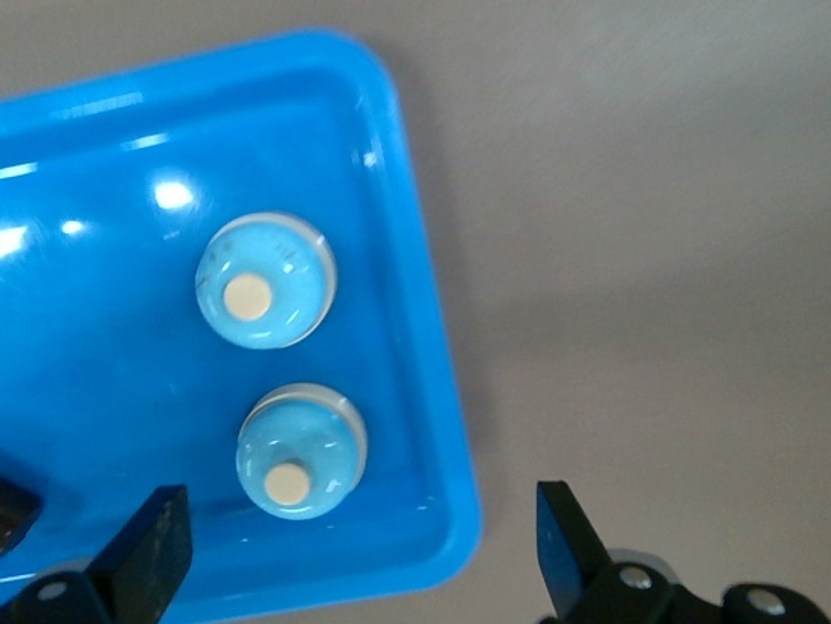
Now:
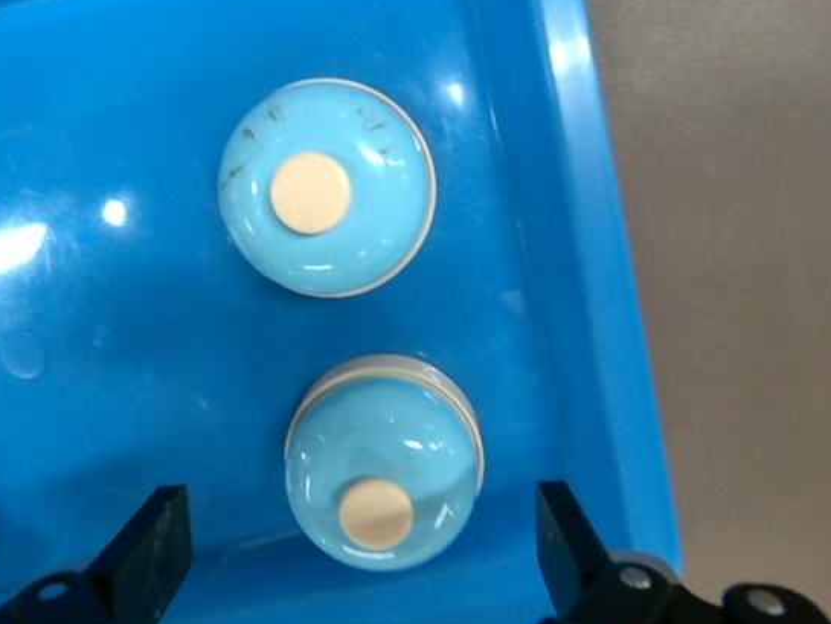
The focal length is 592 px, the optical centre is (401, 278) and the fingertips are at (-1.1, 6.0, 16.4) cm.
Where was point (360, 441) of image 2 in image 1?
[281, 439]
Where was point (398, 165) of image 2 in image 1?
[303, 273]
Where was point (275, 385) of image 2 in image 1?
[234, 400]
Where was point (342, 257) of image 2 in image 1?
[270, 330]
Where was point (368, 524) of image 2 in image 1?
[285, 489]
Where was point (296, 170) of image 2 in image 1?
[239, 285]
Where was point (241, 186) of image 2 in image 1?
[208, 289]
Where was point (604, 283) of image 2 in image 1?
[425, 341]
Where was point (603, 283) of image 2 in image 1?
[424, 342]
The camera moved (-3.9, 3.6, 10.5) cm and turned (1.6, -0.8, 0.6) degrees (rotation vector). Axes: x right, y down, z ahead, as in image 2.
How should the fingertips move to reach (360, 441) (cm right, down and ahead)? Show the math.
In image 1: (281, 439)
Lens distortion: small
Without the rotation = (281, 439) rotated by (-1.6, 0.8, -0.6) degrees = (290, 458)
Parallax in x = 290 - 360 = -70 px
Pixels from centre = 290 - 401 = -111 px
Depth = (focal length * move right - pixels from centre * move ahead) / parallax = (592 * (-3.9) - (-111) * 10.5) / (-70) = (-2308.8 - (-1165.5)) / (-70) = -1143.3 / (-70) = 16.3 cm
Right of the camera = (x - centre x) * depth / focal length = (360 - 401) * 16.3 / 592 = -1.1 cm
Down from the camera = (y - centre y) * depth / focal length = (441 - 278) * 16.3 / 592 = 4.5 cm
Offset = (right, down, depth) - fingertips = (-1.1, 4.5, 16.3) - (-1.1, 6.0, 16.4) = (0.0, -1.5, -0.1) cm
Would closing now pinch that exact spot? maybe
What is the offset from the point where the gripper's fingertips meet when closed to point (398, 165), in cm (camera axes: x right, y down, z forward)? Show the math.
In image 1: (303, 273)
Lens distortion: small
Without the rotation = (303, 273) rotated by (-1.6, 0.8, -0.6) degrees = (311, 291)
Parallax in y = 291 - 165 = 126 px
Pixels from centre = 291 - 278 = 13 px
Depth = (focal length * move down - pixels from centre * move ahead) / parallax = (592 * 3.6 - 13 * 10.5) / 126 = (2131.2 - 136.5) / 126 = 1994.7 / 126 = 15.8 cm
Right of the camera = (x - centre x) * depth / focal length = (398 - 401) * 15.8 / 592 = -0.1 cm
Down from the camera = (y - centre y) * depth / focal length = (165 - 278) * 15.8 / 592 = -3.0 cm
Offset = (right, down, depth) - fingertips = (-0.1, -3.0, 15.8) - (-1.1, 6.0, 16.4) = (1.0, -9.0, -0.6) cm
Would closing now pinch that exact spot? no
